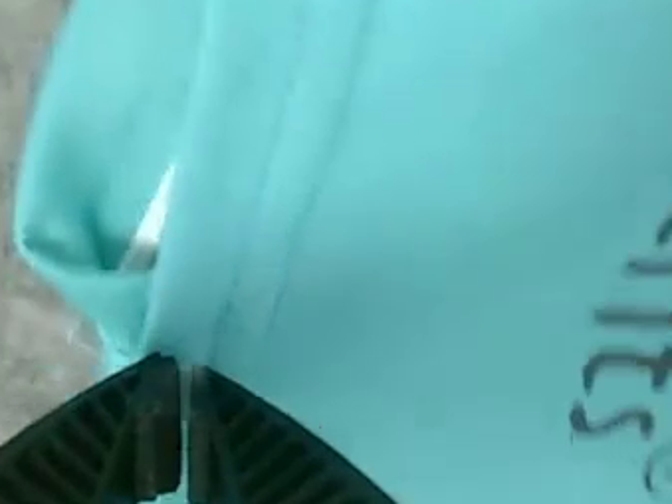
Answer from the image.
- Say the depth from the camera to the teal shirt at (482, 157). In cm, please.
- Roughly 12.7 cm.
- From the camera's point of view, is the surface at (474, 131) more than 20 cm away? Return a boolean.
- false
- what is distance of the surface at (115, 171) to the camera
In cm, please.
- Looks like 12.4 cm.
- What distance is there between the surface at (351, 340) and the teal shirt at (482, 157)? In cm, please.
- Approximately 3.4 cm.
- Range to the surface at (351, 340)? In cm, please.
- About 13.8 cm from the camera.
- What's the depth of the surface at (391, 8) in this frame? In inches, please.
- Depth: 4.6 in.
